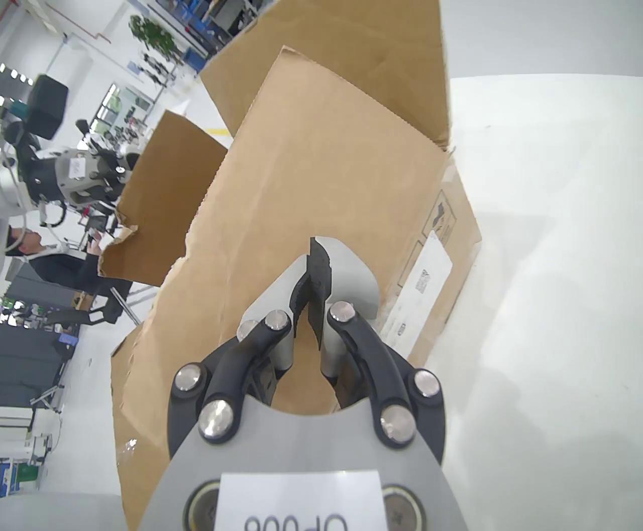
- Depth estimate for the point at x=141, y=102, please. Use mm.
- 5034 millimeters.
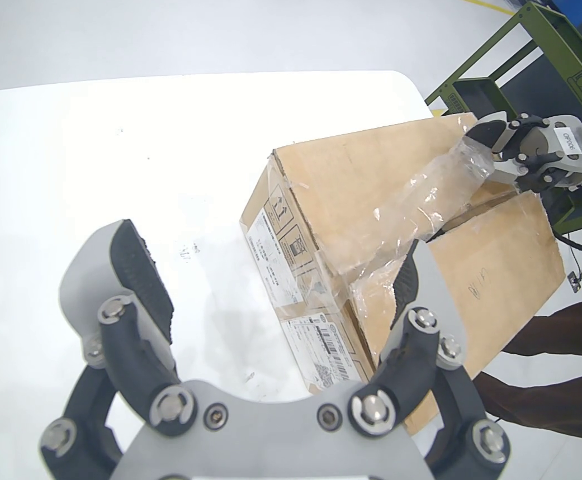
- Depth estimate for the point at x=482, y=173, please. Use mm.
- 291 millimeters.
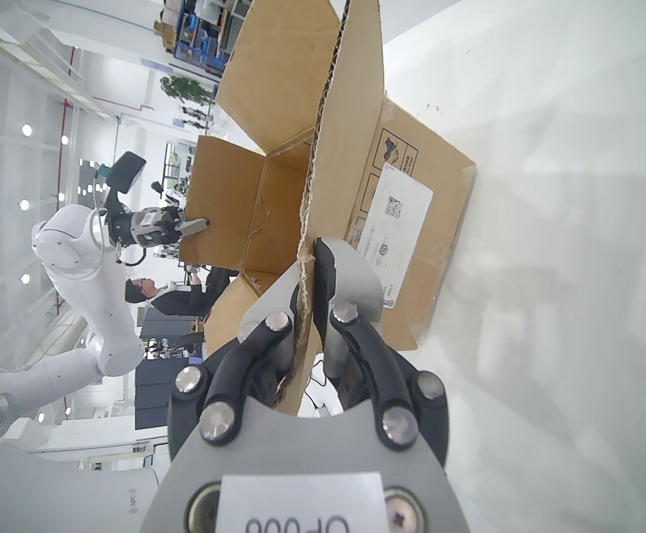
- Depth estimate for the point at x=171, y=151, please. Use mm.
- 5771 millimeters.
